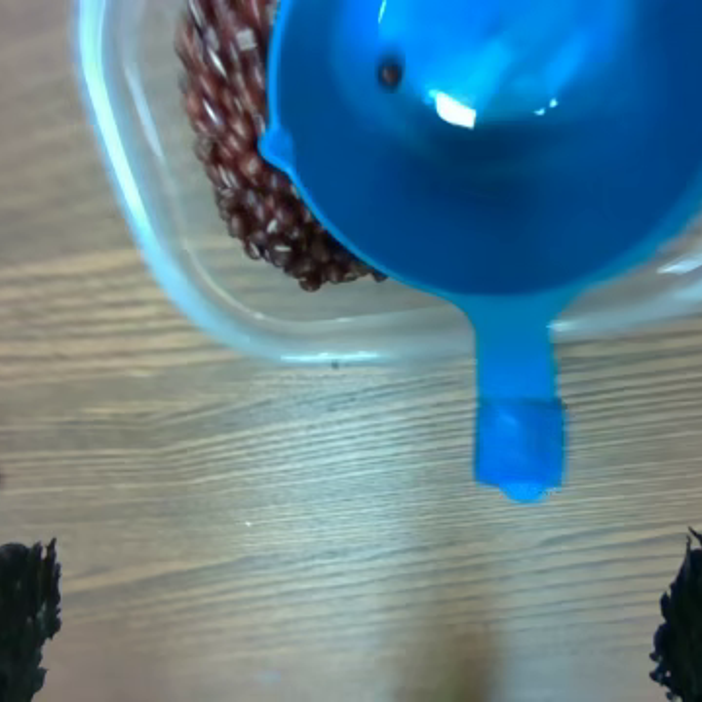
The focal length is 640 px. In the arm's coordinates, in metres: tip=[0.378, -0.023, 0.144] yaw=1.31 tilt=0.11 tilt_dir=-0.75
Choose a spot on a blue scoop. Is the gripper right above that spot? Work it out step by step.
Blue scoop: at (502, 137)
Spot straight below the gripper: (394, 232)
Error right in the picture ≈ 0.029 m
Error up in the picture ≈ 0.041 m
Picture right, in the arm's axes = (cos(yaw), sin(yaw)) = (cos(1.31), sin(1.31)) = (0.258, 0.966)
Picture up, in the arm's axes = (-sin(yaw), cos(yaw)) = (-0.966, 0.258)
Move = error right × picture right + error up × picture up = 0.029 × (0.258, 0.966) + 0.041 × (-0.966, 0.258) = (-0.032, 0.039) m
Target = tip + move = (0.378, -0.023) + (-0.032, 0.039) = (0.346, 0.016) m
Distance to move = √((-0.032)² + 0.039²) = 0.050 m
Lined up (within 0.02 m)? 0.050 ≥ 0.02, so no
